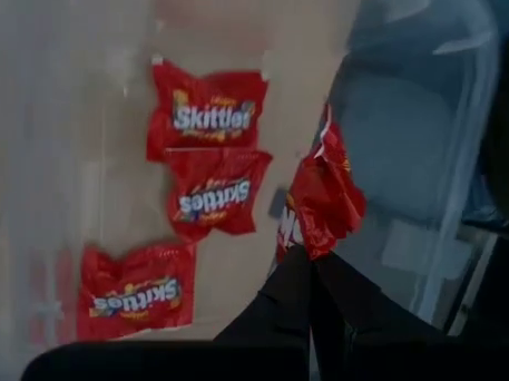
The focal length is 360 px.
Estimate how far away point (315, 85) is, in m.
0.289
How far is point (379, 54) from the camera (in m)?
0.307
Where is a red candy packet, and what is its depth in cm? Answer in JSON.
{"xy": [211, 106], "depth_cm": 23.9}
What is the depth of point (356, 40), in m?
0.294
